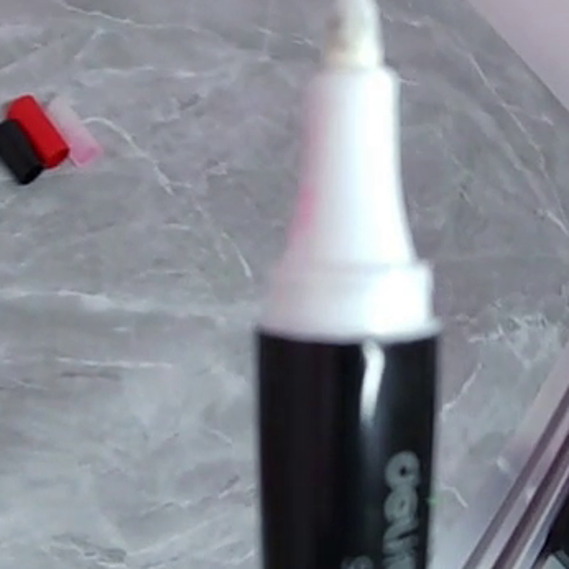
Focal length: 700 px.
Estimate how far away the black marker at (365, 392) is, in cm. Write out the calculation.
True size ≈ 1.3 cm
Edges: (259, 392), (436, 392)
Size in the image = 436 − 259 = 177 px
Depth = focal length × true size ÷ size in the image = 700 × 1.3 ÷ 177 = 5.1 cm
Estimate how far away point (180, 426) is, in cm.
29.9
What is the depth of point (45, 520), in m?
0.253
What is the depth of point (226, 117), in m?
0.377
